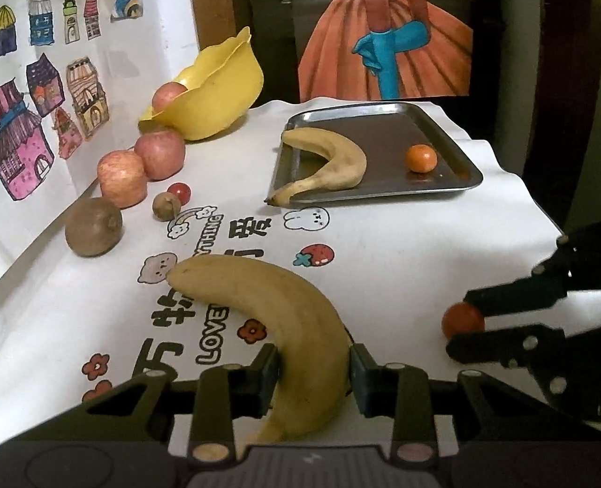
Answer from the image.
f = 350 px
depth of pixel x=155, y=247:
288 millimeters
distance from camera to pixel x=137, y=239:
304 millimeters
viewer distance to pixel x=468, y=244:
250 millimeters
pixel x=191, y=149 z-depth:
493 millimeters
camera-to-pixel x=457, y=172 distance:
331 millimeters
